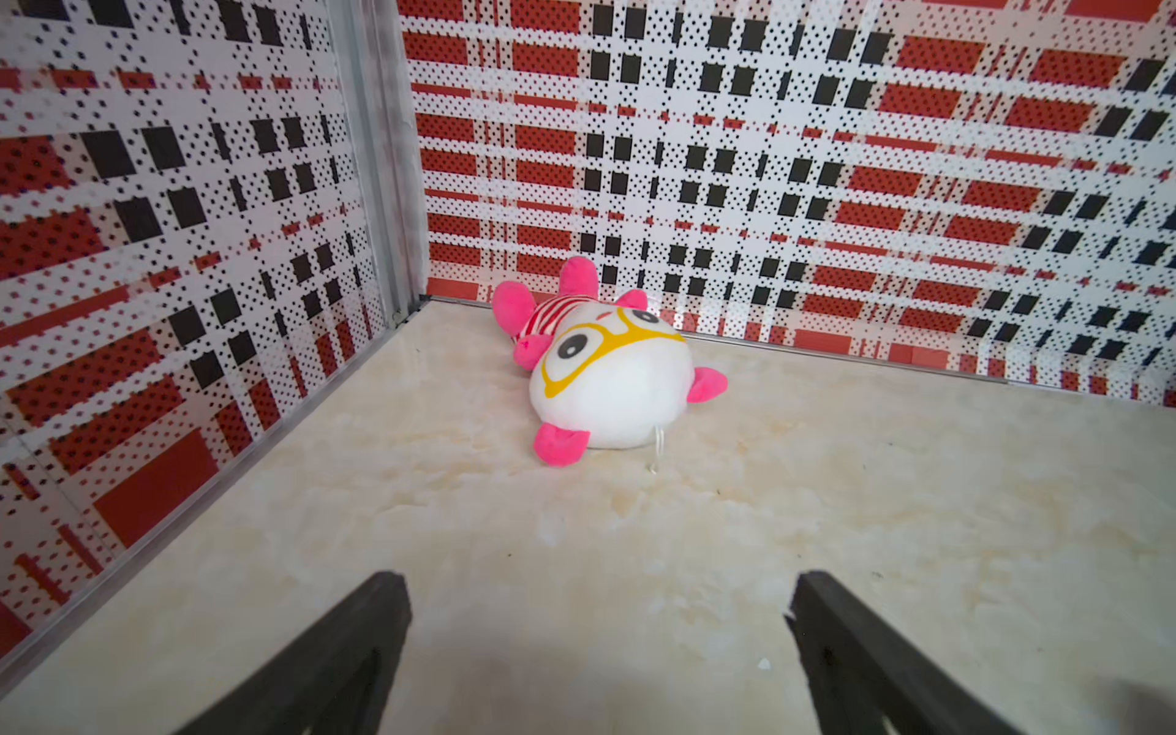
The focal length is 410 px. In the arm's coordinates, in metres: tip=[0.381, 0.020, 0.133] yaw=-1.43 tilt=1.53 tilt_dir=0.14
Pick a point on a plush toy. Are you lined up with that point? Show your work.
Plush toy: at (612, 382)
Where the gripper would land if lowered vertically: below the image
Offset right in the image ≈ 0.016 m
Offset up in the image ≈ 0.170 m
Image right, in the arm's axes = (cos(yaw), sin(yaw)) = (cos(-1.43), sin(-1.43)) = (0.140, -0.990)
Image up, in the arm's axes = (-sin(yaw), cos(yaw)) = (0.990, 0.140)
Move = offset right · image right + offset up · image up = 0.016 · (0.140, -0.990) + 0.170 · (0.990, 0.140) = (0.171, 0.008) m
Target = tip + move = (0.381, 0.020) + (0.171, 0.008) = (0.552, 0.028) m
Length of the move = √(0.171² + 0.008²) = 0.171 m
Lined up (within 0.02 m)? 0.171 ≥ 0.02, so no
